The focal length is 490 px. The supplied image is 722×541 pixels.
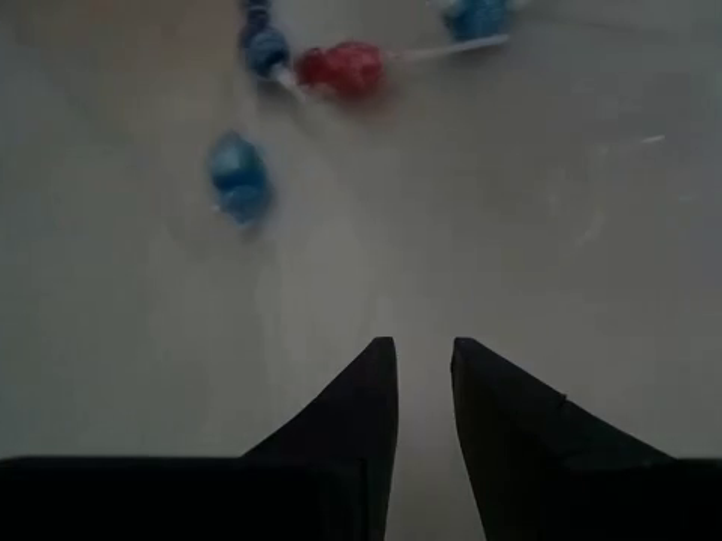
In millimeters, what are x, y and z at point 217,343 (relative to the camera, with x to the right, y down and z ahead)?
(-44, 22, 151)

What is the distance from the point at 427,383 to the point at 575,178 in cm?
8.8

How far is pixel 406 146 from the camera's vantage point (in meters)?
0.18

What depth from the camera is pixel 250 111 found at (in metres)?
0.20

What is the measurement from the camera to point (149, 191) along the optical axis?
0.601 ft

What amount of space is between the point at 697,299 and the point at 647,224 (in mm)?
28

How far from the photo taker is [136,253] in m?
0.17

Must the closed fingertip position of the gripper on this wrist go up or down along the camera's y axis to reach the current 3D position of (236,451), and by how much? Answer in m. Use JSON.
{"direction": "down", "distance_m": 0.030}

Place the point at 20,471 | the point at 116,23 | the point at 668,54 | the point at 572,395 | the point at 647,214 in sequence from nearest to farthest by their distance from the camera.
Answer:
the point at 20,471
the point at 572,395
the point at 647,214
the point at 668,54
the point at 116,23

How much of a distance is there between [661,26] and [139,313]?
22.8cm

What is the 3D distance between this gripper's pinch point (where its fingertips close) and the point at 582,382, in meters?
0.05

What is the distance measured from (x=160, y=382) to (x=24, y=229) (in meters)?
0.09

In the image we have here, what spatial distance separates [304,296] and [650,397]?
0.338 feet

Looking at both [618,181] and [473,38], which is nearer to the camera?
[618,181]

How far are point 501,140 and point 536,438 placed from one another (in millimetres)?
136

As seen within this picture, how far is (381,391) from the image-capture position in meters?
0.08

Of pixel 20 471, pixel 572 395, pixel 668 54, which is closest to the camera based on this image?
pixel 20 471

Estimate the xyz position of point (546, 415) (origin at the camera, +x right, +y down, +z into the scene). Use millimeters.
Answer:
(26, 21, 68)

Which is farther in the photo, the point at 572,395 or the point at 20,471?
the point at 572,395

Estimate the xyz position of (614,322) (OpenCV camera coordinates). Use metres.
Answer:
(0.074, 0.015, 0.139)

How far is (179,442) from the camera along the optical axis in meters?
0.14

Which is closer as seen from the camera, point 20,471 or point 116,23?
point 20,471

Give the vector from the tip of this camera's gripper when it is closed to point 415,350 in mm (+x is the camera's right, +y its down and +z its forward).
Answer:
(1, 4, 34)

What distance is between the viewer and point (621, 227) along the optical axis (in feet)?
0.50

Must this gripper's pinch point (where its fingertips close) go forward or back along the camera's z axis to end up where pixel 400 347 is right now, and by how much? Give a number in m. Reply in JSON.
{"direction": "forward", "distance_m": 0.035}

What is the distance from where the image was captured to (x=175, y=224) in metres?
0.17

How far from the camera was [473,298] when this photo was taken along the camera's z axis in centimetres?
14.8
